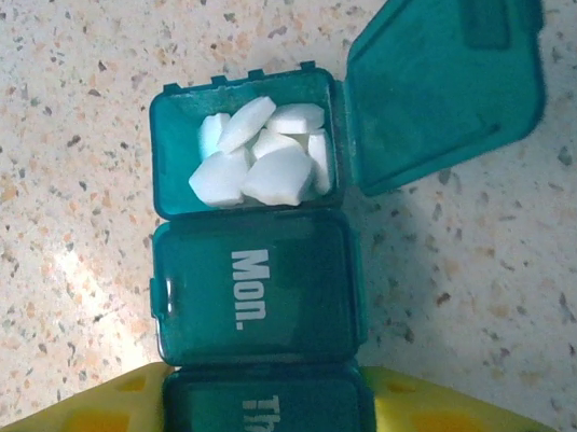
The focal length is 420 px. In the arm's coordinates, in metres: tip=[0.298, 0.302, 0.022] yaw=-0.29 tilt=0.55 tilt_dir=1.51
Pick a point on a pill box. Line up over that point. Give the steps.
Pill box: at (252, 309)
Spot straight below the gripper: (271, 389)
Gap right in the image ≈ 0.000 m
Gap up in the image ≈ 0.019 m
Image right, in the arm's axes = (cos(yaw), sin(yaw)) = (cos(-0.29), sin(-0.29)) = (0.958, -0.286)
Image up, in the arm's axes = (-sin(yaw), cos(yaw)) = (0.286, 0.958)
Move = gap right × image right + gap up × image up = 0.000 × (0.958, -0.286) + 0.019 × (0.286, 0.958) = (0.005, 0.018) m
Target = tip + move = (0.298, 0.302) + (0.005, 0.018) = (0.303, 0.320) m
Distance to move = √(0.005² + 0.018²) = 0.019 m
Lined up to begin with (within 0.02 m)? 0.019 < 0.02, so yes
